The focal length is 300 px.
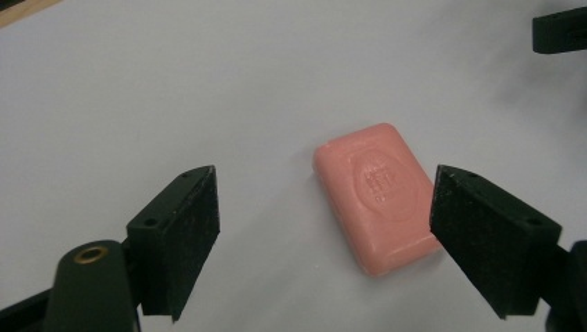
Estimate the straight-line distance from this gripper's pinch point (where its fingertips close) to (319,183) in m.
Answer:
0.075

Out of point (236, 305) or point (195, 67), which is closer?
point (236, 305)

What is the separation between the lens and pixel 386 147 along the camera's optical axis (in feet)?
0.552

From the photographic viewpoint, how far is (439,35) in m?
0.248

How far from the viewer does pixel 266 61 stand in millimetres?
240

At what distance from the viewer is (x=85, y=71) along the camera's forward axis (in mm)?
242

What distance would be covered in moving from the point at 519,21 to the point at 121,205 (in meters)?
0.340

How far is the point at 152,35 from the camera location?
25.9 centimetres

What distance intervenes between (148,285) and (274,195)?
121mm

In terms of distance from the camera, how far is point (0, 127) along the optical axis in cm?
21.7

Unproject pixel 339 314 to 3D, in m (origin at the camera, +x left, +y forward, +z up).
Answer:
(-0.024, 0.153, -0.076)

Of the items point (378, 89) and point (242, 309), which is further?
point (378, 89)

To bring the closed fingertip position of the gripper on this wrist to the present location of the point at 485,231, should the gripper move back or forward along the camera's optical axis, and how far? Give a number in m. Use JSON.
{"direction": "back", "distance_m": 0.039}

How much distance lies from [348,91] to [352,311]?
0.483 ft

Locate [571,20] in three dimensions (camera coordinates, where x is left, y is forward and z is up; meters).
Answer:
(-0.162, 0.175, 0.086)

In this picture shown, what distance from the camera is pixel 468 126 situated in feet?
0.672

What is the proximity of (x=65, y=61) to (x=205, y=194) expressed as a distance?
0.816ft

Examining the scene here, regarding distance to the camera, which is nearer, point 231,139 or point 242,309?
point 242,309

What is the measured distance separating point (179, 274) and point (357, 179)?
0.109 metres

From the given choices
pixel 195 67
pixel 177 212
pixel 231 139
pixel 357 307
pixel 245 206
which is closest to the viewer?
pixel 177 212

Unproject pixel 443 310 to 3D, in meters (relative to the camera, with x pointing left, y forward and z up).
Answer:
(-0.077, 0.153, -0.074)

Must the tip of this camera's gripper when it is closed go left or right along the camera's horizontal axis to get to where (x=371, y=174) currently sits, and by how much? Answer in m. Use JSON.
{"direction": "right", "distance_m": 0.032}

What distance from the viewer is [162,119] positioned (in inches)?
8.50

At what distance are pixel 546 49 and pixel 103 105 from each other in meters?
0.308

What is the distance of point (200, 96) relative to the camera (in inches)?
8.86

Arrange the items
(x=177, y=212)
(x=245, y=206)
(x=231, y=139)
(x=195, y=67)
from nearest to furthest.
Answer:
(x=177, y=212), (x=245, y=206), (x=231, y=139), (x=195, y=67)

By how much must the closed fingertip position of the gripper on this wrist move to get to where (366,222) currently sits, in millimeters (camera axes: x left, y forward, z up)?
(-26, 35, -20)
